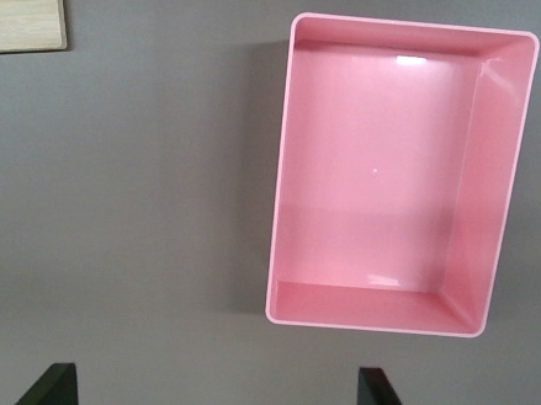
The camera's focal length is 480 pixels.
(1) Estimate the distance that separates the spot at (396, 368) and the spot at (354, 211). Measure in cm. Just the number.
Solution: 22.7
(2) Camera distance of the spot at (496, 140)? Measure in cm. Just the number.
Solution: 52.4
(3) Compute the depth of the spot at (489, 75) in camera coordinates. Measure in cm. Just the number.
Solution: 54.7
